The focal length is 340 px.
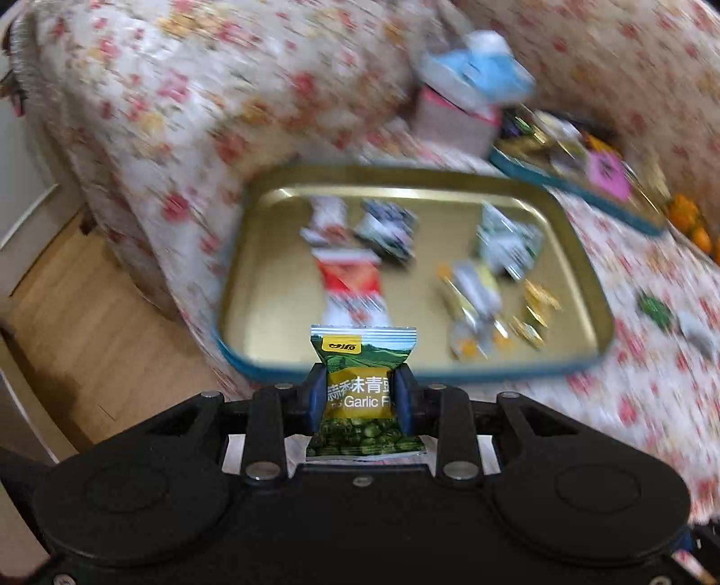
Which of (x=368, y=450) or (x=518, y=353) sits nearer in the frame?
(x=368, y=450)

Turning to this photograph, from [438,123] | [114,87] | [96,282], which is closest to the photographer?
[114,87]

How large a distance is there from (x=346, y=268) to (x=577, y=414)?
0.695 feet

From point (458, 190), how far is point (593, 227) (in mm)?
179

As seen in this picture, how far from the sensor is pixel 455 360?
23.1 cm

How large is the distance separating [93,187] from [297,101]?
245 mm

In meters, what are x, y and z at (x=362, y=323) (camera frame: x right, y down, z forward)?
(-0.001, 0.021, 0.228)

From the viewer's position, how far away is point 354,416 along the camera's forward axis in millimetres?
133

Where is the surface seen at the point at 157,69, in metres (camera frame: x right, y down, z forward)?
(-0.141, -0.153, 0.158)

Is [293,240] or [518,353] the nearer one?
[518,353]

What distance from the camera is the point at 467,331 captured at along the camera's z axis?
231 mm

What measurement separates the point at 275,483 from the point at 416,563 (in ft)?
0.10

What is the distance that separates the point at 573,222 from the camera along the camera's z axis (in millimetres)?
333

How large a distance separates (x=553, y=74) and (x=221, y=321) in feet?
1.83

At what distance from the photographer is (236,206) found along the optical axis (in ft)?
0.79

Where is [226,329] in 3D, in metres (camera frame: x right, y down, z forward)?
(-0.093, 0.025, 0.213)

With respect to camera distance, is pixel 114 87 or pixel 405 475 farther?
pixel 114 87

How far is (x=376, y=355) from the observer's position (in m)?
0.15

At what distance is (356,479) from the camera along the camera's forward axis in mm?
60

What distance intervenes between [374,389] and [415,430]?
0.147 feet

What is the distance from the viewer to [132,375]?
0.76m

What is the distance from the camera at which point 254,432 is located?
7.1cm

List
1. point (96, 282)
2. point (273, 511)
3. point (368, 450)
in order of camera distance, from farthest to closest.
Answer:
point (96, 282)
point (368, 450)
point (273, 511)
